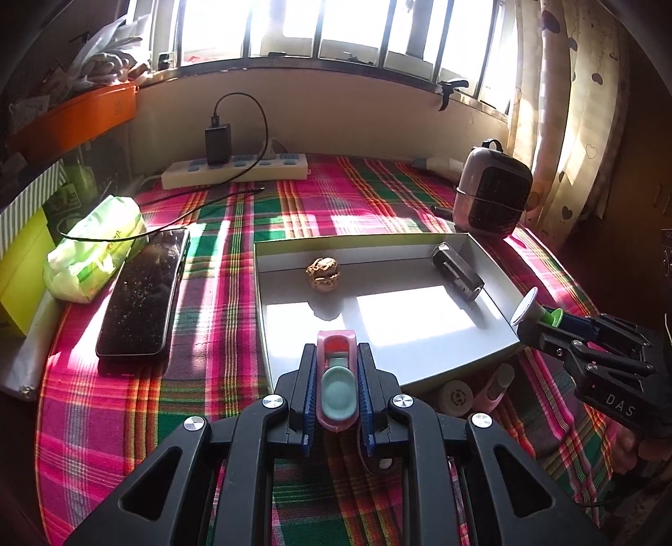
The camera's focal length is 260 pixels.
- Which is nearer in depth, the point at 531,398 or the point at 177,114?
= point at 531,398
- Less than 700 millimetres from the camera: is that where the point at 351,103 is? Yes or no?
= Yes
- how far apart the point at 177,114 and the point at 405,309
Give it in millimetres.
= 545
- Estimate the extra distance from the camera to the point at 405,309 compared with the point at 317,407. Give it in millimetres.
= 131
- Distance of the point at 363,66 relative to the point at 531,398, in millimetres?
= 611
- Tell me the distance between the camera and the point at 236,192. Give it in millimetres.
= 357
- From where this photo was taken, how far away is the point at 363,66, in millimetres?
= 391
